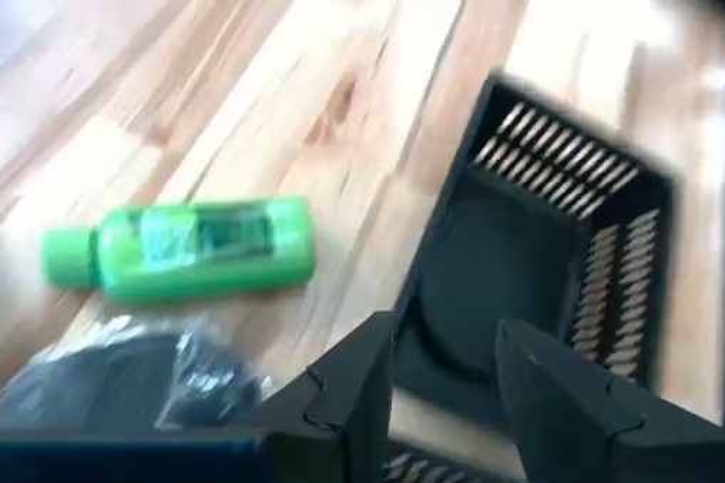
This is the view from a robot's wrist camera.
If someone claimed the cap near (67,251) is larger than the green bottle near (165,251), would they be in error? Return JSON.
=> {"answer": "yes"}
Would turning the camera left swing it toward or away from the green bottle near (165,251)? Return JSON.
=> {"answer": "toward"}
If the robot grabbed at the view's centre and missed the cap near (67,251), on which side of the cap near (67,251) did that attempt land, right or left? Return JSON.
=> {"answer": "right"}
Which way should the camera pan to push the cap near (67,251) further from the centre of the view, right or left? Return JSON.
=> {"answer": "right"}
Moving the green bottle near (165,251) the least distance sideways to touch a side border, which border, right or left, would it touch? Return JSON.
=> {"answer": "left"}
